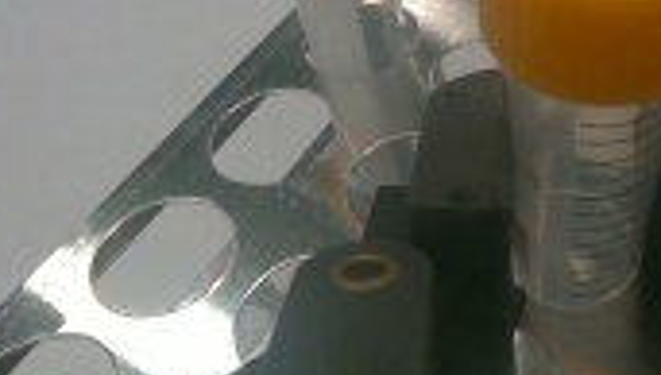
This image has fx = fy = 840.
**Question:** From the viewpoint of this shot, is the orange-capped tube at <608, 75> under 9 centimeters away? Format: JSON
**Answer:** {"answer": true}

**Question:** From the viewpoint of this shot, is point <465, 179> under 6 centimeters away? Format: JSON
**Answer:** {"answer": false}

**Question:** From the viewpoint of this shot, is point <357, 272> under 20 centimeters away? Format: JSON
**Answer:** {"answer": true}

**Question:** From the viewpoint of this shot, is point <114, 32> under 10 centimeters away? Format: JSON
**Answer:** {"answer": false}

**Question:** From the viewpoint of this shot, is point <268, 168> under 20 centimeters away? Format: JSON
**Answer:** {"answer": true}

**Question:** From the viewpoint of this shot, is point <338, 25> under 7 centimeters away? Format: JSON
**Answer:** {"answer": false}

